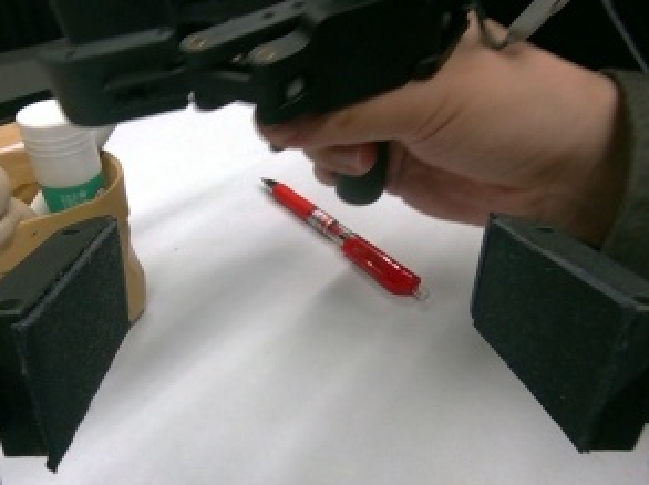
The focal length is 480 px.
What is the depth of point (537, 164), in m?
0.17
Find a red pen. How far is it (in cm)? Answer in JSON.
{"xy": [346, 235], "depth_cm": 28.7}
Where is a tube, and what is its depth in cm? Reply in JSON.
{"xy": [58, 149], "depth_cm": 17.6}
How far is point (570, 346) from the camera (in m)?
0.08
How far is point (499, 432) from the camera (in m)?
0.20
